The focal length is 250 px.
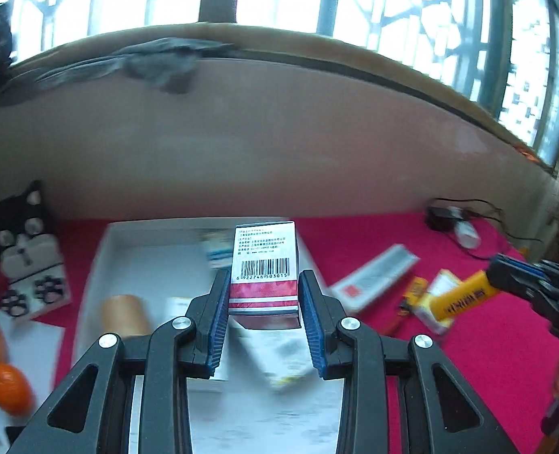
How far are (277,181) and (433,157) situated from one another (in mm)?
344

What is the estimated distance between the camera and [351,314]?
0.864 ft

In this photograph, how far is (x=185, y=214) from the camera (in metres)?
0.369

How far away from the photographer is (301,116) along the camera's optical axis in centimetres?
32.4

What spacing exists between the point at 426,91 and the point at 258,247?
497 millimetres

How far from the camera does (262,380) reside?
0.207m

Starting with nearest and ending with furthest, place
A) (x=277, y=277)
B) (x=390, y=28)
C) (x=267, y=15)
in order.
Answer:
(x=277, y=277)
(x=267, y=15)
(x=390, y=28)

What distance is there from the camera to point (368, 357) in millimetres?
67

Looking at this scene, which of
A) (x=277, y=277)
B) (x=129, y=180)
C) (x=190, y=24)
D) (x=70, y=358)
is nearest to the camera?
(x=277, y=277)

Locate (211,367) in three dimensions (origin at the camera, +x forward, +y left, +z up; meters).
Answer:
(0.069, 0.021, -0.046)

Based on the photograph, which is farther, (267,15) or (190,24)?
(267,15)

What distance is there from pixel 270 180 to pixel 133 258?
229 mm

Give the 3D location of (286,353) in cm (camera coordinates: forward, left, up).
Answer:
(20.2, -0.8, -11.3)

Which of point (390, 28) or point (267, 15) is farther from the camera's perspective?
point (390, 28)

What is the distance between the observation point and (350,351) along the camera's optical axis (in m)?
0.075

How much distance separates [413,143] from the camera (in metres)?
0.404

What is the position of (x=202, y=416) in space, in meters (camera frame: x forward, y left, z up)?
(0.167, 0.065, -0.170)

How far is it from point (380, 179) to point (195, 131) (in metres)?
0.331

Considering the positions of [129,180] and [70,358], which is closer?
[70,358]

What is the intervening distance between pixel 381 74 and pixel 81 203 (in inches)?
21.36

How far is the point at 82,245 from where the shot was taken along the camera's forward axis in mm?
278

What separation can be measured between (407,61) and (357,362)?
74.4 cm

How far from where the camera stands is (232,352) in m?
0.225
